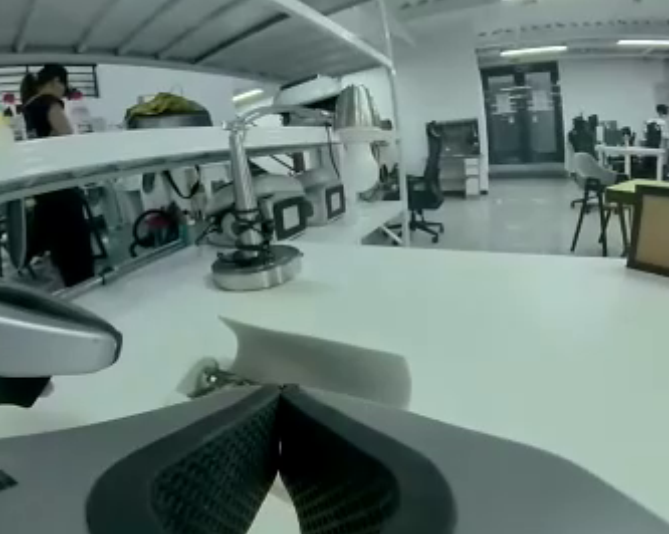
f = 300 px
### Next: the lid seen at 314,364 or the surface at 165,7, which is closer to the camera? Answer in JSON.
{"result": "lid seen at 314,364"}

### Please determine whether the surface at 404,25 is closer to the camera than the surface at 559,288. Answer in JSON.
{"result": false}

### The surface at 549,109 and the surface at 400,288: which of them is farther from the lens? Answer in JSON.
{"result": "surface at 549,109"}

